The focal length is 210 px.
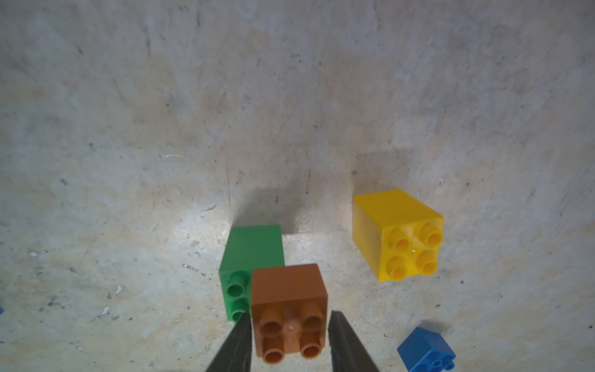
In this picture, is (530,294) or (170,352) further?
(530,294)

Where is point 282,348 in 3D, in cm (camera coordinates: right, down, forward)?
(-0.5, 5.9, 8.7)

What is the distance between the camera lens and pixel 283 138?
11.7cm

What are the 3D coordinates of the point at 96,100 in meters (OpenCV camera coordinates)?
(-0.095, -0.044, 0.100)

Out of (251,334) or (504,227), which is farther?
(504,227)

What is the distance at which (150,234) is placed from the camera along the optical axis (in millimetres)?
129

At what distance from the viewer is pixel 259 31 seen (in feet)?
0.319

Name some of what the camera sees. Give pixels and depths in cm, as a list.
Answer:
- orange-brown brick (288, 289): 8.8 cm
- yellow brick (386, 225): 10.2 cm

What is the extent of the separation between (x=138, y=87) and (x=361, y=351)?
141 mm

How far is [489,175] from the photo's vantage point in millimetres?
140

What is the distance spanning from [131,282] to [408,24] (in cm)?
21.6

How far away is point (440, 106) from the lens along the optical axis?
0.392ft

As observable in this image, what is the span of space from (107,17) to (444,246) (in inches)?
9.20

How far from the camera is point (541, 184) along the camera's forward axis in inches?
5.81

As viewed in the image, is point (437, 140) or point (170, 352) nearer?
point (437, 140)

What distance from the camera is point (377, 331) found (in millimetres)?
188

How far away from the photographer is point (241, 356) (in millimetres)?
72

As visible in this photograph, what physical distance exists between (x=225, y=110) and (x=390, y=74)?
3.51 inches
